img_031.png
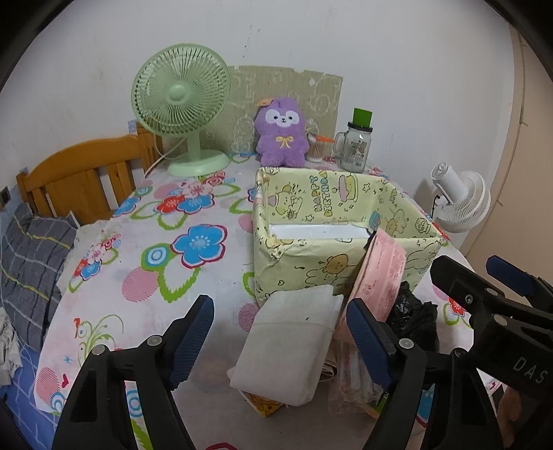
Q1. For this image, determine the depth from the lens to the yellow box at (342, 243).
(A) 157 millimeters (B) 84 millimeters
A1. (A)

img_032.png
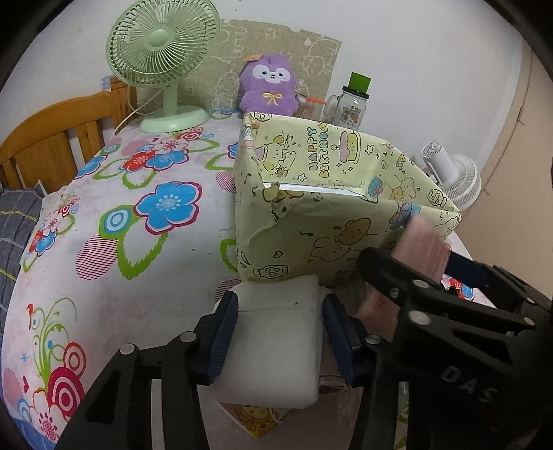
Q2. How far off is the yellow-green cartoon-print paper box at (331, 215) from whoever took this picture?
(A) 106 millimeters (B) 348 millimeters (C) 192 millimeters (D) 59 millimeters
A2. (A)

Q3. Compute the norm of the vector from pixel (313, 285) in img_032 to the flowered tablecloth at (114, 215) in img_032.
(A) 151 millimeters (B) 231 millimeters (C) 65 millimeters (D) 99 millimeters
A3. (B)

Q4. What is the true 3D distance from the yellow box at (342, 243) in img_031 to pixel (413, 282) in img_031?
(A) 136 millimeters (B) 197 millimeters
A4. (A)

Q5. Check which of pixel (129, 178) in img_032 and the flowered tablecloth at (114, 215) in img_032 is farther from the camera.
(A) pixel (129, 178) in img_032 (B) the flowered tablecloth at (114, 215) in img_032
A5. (A)

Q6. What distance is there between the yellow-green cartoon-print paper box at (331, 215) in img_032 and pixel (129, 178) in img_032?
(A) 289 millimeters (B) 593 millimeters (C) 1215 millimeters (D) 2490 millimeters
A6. (A)

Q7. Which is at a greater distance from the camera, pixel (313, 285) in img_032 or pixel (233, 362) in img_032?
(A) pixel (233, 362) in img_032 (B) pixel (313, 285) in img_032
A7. (B)

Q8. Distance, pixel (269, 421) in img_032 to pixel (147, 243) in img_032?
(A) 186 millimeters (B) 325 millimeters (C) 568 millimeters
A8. (A)

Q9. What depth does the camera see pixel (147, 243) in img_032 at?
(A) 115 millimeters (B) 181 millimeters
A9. (B)

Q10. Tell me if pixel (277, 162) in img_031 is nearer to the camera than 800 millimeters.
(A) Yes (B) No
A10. (A)

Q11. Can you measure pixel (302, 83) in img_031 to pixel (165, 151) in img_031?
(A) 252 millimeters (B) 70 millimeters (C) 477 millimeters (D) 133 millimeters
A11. (C)

